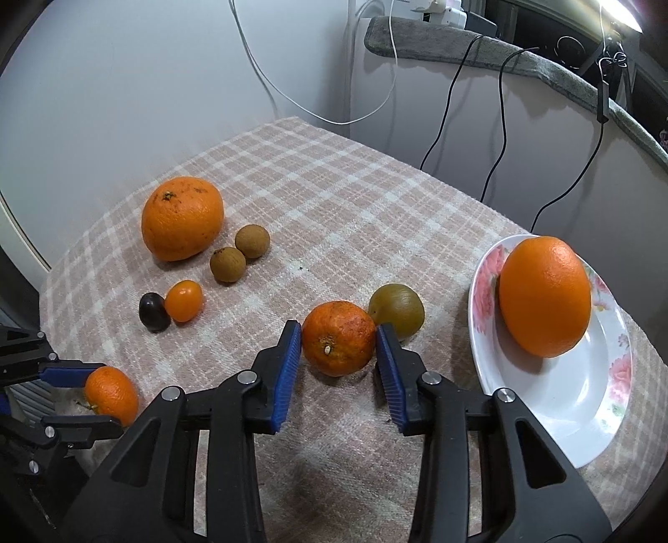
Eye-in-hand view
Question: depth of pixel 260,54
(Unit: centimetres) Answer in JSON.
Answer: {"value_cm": 27.8}

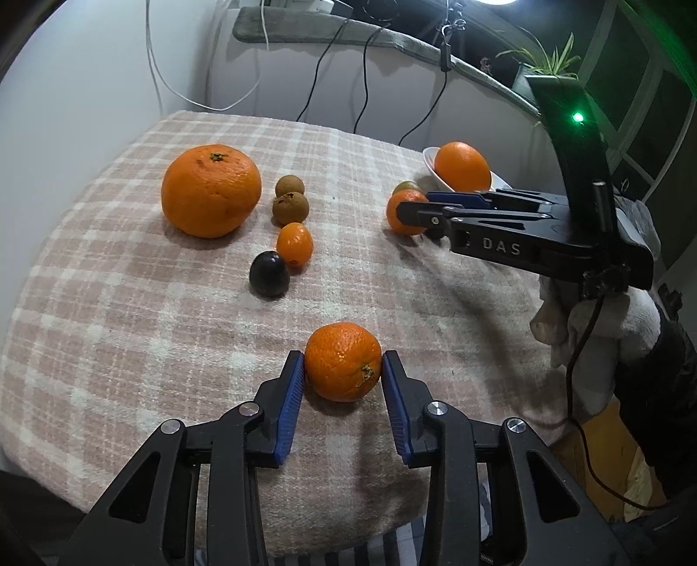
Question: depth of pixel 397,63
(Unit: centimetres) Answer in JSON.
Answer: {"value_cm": 38.0}

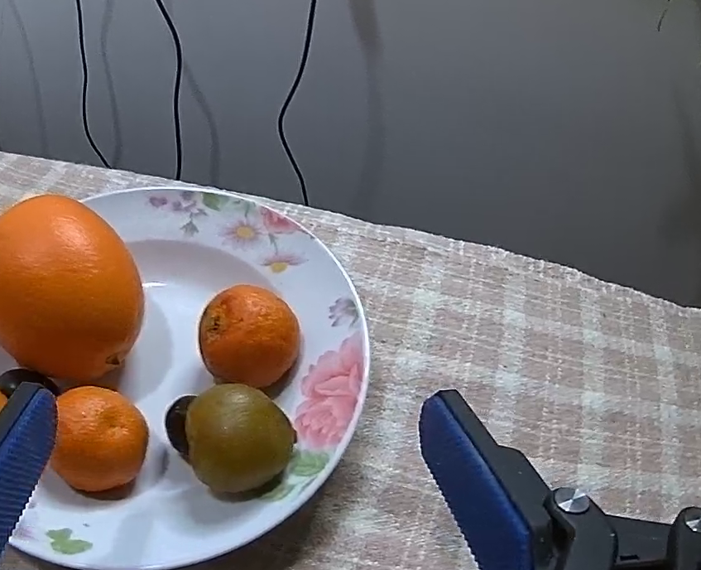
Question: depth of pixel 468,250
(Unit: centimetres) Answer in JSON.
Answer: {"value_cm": 28.0}

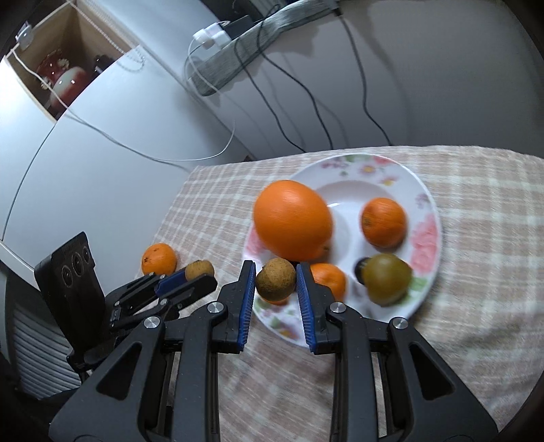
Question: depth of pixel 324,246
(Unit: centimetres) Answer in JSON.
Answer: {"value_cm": 16.5}

